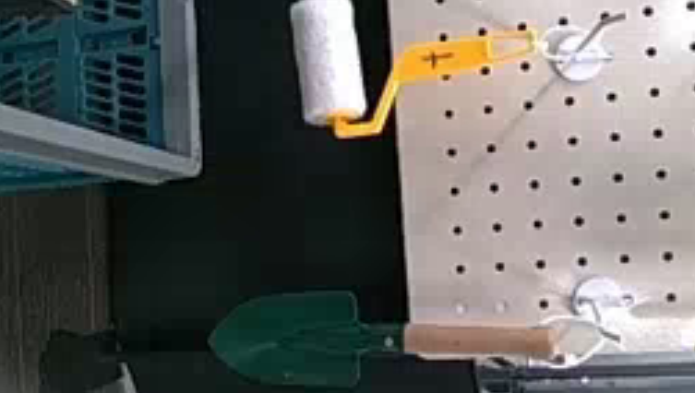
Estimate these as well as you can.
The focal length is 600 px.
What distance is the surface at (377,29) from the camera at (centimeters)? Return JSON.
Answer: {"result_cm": 47.9}
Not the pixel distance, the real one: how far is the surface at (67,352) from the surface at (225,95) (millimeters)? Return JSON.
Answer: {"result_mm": 243}
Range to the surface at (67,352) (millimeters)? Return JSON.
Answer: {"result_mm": 473}
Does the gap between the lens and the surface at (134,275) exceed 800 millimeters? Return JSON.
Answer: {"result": false}
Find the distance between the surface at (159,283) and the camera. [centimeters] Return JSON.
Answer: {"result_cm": 51.1}
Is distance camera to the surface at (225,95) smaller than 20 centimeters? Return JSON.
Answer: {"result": false}
